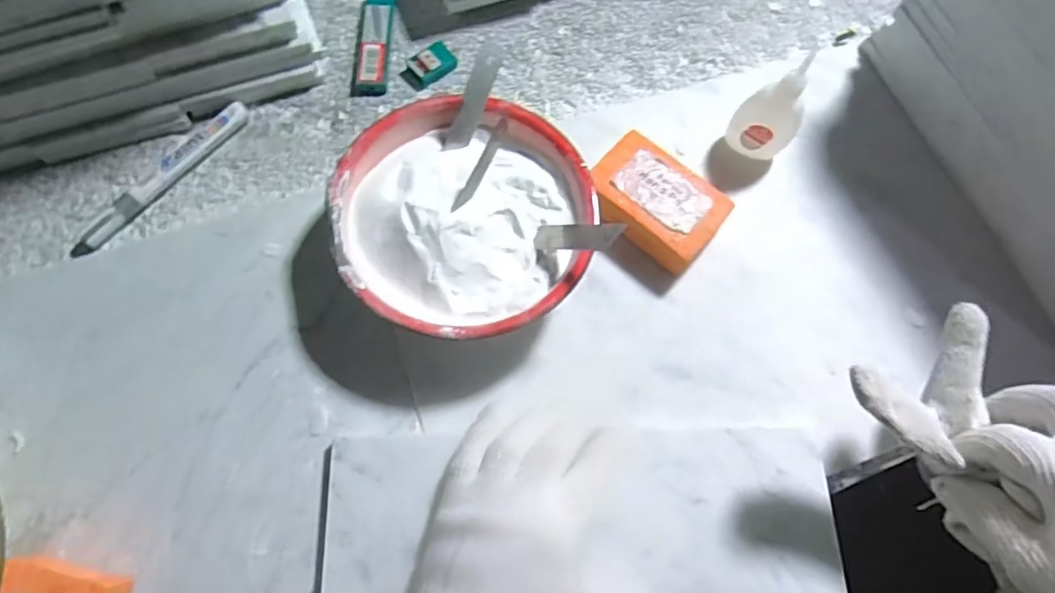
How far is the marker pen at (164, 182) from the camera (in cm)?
43.9
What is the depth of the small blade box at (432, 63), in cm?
48.9
